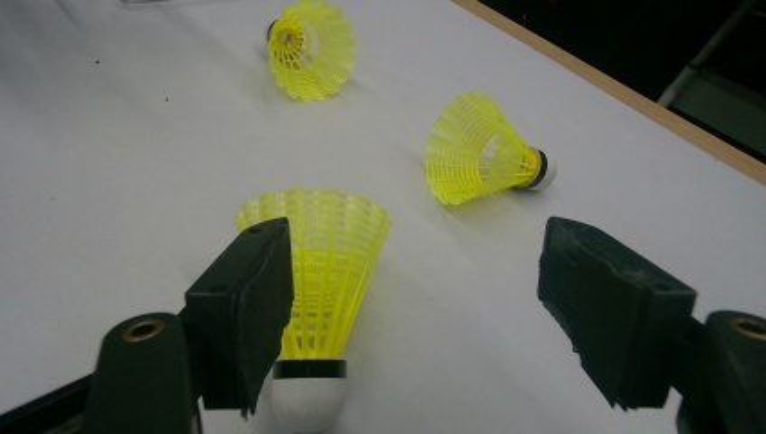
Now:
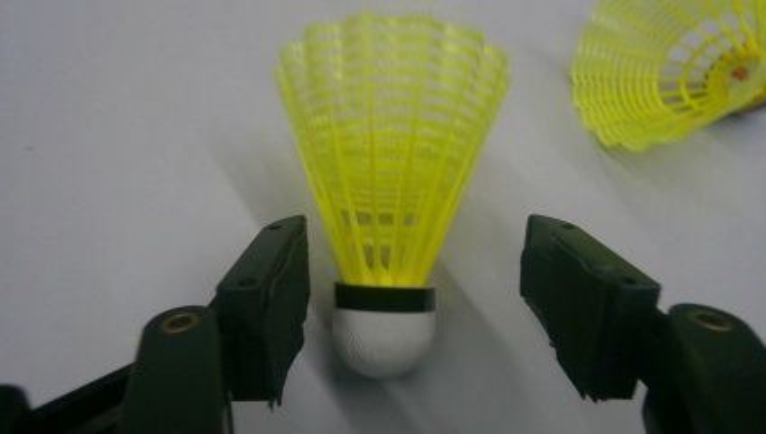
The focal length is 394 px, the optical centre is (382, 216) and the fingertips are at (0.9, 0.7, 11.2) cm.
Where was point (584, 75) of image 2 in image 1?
[433, 164]
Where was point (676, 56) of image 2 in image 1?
[486, 155]
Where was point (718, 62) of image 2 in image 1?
[507, 157]
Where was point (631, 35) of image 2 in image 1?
[457, 142]
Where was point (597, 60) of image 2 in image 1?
[440, 156]
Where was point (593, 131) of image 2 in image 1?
[438, 197]
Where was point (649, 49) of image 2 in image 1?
[470, 150]
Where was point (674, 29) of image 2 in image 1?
[481, 139]
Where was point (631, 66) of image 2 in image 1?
[461, 160]
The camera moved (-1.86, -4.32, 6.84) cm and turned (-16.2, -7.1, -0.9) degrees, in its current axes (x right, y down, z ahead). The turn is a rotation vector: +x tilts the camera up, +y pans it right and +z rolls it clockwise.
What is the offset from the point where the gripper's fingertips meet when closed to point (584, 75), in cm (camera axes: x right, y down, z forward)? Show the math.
Match in image 1: (433, 164)
Lens distortion: small
Corrected for the turn = (433, 164) rotated by (16.2, 7.1, 0.9) degrees = (492, 41)
Parallax in x = 492 − 584 = -92 px
Pixels from centre = 492 − 382 = 110 px
Depth = (focal length × move right − pixels from centre × move ahead) / parallax = (394 × (-1.86) − 110 × 6.84) / (-92) = (-732.84 − 752.4) / (-92) = -1485.24 / (-92) = 16.1 cm
Right of the camera = (x − centre x) × depth / focal length = (584 − 382) × 16.1 / 394 = 8.3 cm
Down from the camera = (y − centre y) × depth / focal length = (75 − 216) × 16.1 / 394 = -5.8 cm
From the fingertips = (right, down, depth) − fingertips = (8.3, -5.8, 16.1) − (0.9, 0.7, 11.2) = (7.4, -6.5, 4.9) cm
If I closed now, would that point be between the fingertips? no
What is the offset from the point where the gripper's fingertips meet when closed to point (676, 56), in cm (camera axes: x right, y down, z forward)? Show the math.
Match in image 1: (486, 155)
Lens distortion: small
Corrected for the turn = (486, 155) rotated by (16.2, 7.1, 0.9) degrees = (555, 29)
Parallax in x = 555 − 676 = -121 px
Pixels from centre = 555 − 382 = 173 px
Depth = (focal length × move right − pixels from centre × move ahead) / parallax = (394 × (-1.86) − 173 × 6.84) / (-121) = (-732.84 − 1183.32) / (-121) = -1916.16 / (-121) = 15.8 cm
Right of the camera = (x − centre x) × depth / focal length = (676 − 382) × 15.8 / 394 = 11.8 cm
Down from the camera = (y − centre y) × depth / focal length = (56 − 216) × 15.8 / 394 = -6.4 cm
From the fingertips = (right, down, depth) − fingertips = (11.8, -6.4, 15.8) − (0.9, 0.7, 11.2) = (10.9, -7.1, 4.6) cm
If I closed now, would that point be between the fingertips? no
